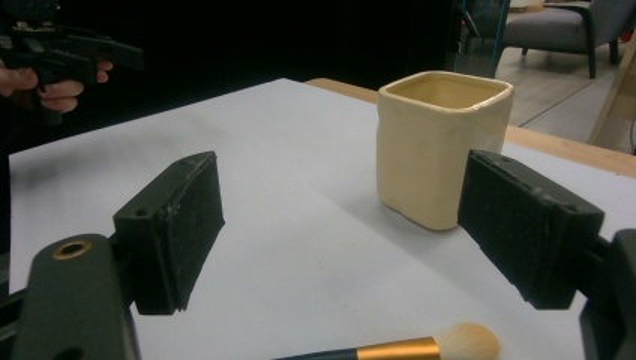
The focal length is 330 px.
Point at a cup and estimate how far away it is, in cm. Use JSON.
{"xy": [417, 147], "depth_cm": 24.0}
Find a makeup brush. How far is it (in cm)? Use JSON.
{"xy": [467, 342], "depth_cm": 18.0}
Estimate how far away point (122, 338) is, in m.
0.047
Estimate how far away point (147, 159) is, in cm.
44.3
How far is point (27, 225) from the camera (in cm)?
33.6
